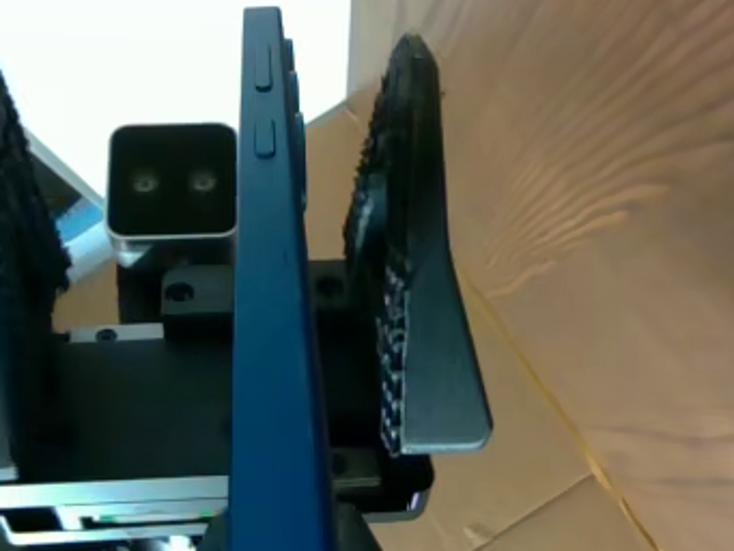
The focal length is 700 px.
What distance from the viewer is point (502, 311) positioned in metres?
0.92

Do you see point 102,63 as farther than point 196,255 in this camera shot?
Yes

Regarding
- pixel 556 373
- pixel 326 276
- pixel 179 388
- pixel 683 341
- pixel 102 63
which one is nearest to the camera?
pixel 179 388

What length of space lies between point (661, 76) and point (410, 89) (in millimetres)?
339

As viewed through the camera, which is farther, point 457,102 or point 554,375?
point 554,375

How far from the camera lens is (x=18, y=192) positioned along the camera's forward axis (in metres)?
0.14

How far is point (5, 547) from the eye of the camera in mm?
193

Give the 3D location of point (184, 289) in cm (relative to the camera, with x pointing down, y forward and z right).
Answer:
(0.4, 17.9, -4.8)

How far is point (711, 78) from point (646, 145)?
81 mm

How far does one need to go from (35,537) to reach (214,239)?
98mm

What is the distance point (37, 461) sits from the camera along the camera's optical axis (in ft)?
0.44

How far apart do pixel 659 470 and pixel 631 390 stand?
0.11 meters

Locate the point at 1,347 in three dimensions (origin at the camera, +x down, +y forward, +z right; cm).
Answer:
(1.3, 12.2, -6.8)

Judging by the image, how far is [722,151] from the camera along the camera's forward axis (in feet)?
1.34

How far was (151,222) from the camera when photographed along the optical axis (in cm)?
20.6

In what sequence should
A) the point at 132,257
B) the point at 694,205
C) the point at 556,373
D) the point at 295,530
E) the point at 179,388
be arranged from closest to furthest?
the point at 295,530
the point at 179,388
the point at 132,257
the point at 694,205
the point at 556,373

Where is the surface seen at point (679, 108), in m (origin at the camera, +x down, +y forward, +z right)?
(-0.091, 0.416, 0.169)

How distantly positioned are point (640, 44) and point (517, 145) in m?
0.21

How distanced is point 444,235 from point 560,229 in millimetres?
530

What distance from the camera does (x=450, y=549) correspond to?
0.93 m

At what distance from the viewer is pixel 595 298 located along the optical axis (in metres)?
0.66

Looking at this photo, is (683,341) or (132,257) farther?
(683,341)

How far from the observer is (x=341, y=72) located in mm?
910
